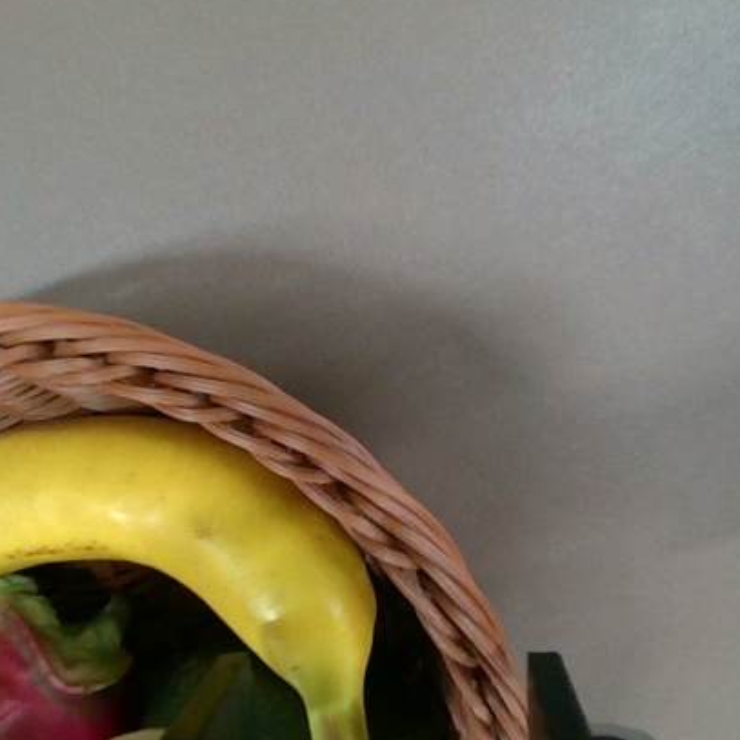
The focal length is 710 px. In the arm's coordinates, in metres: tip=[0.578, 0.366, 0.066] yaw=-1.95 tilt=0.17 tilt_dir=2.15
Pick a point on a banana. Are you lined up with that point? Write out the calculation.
Banana: at (150, 491)
Going straight down, the gripper lands at: (403, 627)
Error right in the picture: about -0.056 m
Error up in the picture: about 0.043 m
Picture right, in the arm's axes = (cos(yaw), sin(yaw)) = (cos(-1.95), sin(-1.95)) = (-0.370, -0.929)
Picture up, in the arm's axes = (-sin(yaw), cos(yaw)) = (0.929, -0.370)
Move = error right * picture right + error up * picture up = -0.056 * (-0.370, -0.929) + 0.043 * (0.929, -0.370) = (0.061, 0.036) m
New position = tip + move = (0.578, 0.366) + (0.061, 0.036) = (0.639, 0.402) m
Distance to move = sqrt(0.061^2 + 0.036^2) = 0.071 m
Lined up (within 0.02 m)? 0.071 >= 0.02, so no
